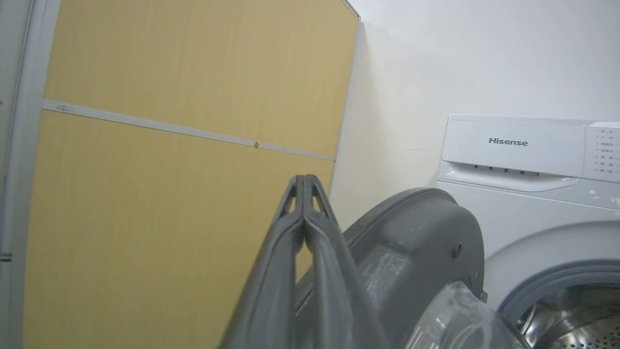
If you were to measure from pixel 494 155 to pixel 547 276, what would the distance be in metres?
0.210

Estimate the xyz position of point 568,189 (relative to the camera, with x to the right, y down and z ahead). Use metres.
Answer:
(0.401, 0.032, 0.340)

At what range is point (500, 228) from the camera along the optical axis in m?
0.386

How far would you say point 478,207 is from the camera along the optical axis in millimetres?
405

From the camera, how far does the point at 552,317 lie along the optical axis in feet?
1.192

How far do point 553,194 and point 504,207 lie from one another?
2.72 inches

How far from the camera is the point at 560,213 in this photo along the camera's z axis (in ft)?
1.126

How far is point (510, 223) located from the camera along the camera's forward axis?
0.378 metres

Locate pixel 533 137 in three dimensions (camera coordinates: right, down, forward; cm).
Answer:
(37.3, -5.1, 37.4)

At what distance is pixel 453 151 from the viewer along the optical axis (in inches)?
17.48

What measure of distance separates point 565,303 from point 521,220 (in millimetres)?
155

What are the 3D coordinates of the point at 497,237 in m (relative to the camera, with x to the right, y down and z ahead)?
(0.321, 0.116, 0.388)

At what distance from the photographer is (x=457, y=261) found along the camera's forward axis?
19.9 cm

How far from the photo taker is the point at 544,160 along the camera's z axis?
361mm

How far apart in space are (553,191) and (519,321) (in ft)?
0.766

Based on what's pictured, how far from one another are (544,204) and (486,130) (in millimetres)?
149

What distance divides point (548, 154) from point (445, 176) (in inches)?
6.08

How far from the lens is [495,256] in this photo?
39.8 cm
